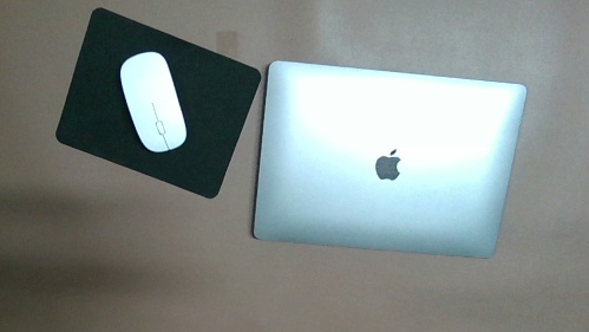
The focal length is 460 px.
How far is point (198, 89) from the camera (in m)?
0.532
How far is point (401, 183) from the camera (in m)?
0.549
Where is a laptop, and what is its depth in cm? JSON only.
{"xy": [391, 161], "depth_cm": 54.3}
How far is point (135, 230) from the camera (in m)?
0.569
